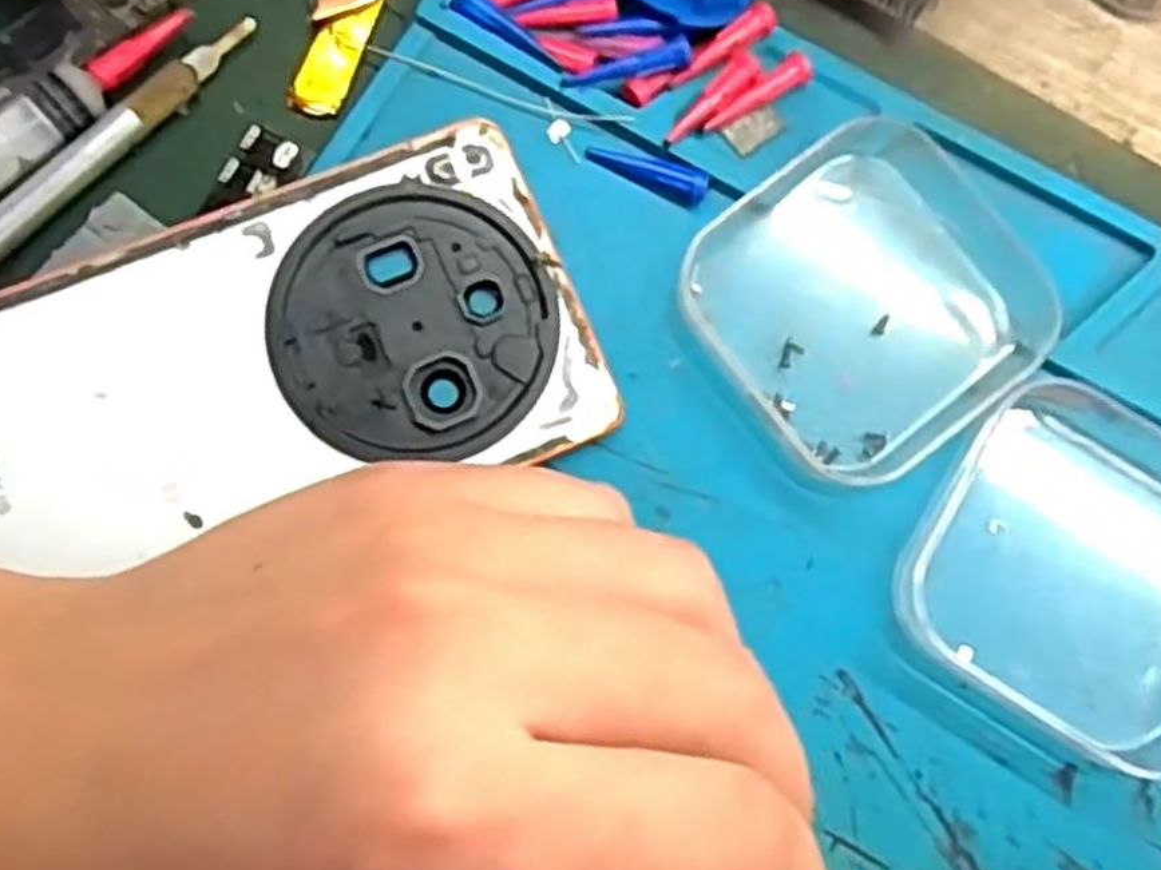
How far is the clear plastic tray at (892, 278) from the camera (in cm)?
22.2
